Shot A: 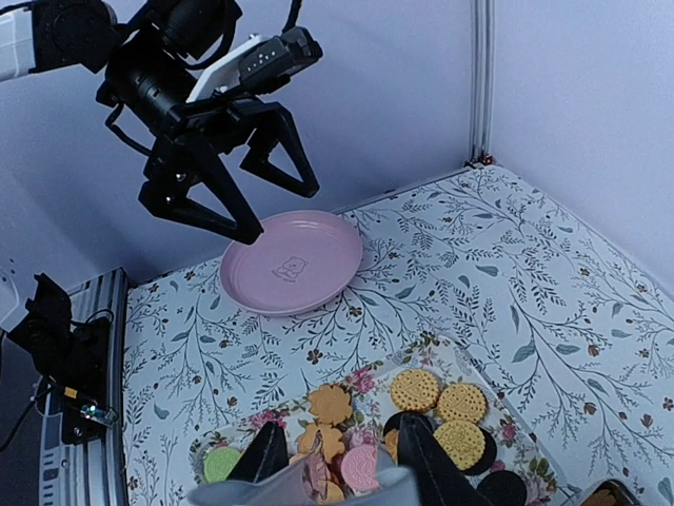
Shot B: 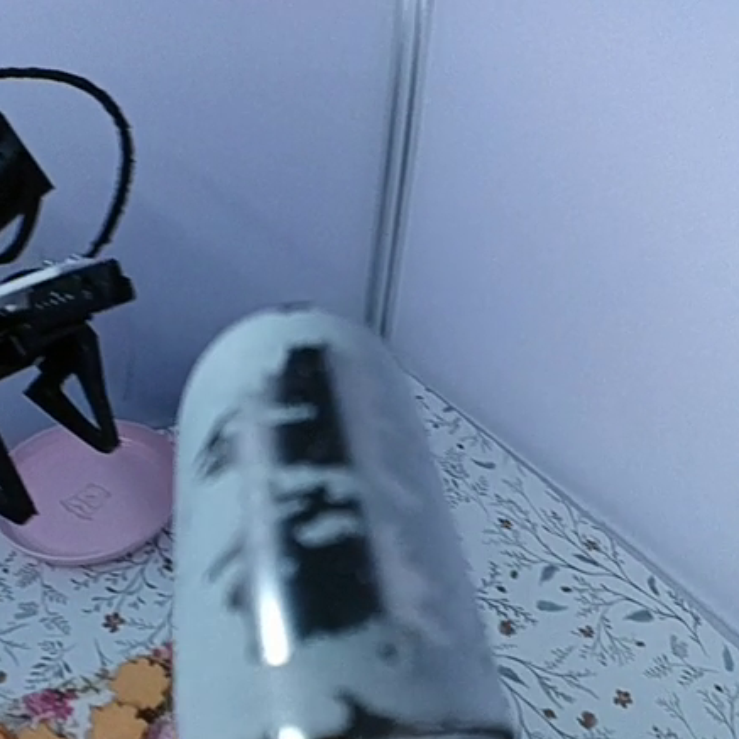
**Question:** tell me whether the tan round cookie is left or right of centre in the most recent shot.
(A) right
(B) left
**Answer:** (B) left

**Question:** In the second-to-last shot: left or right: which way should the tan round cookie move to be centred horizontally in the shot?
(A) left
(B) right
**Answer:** (A) left

